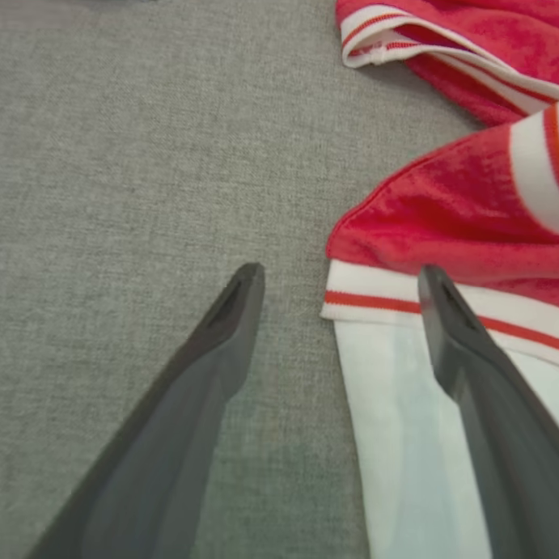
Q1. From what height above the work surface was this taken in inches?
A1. 4.8

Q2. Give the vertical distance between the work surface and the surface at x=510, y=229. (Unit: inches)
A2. 1.0

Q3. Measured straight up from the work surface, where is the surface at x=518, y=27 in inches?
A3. 0.7

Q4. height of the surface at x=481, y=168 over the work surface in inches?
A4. 1.5

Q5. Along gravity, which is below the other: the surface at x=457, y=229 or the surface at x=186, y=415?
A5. surface at x=457, y=229

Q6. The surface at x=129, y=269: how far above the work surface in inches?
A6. 0.0

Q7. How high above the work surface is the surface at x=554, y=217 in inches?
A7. 1.4

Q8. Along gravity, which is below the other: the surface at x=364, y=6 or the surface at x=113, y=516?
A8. surface at x=364, y=6

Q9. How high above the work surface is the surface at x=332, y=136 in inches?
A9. 0.0

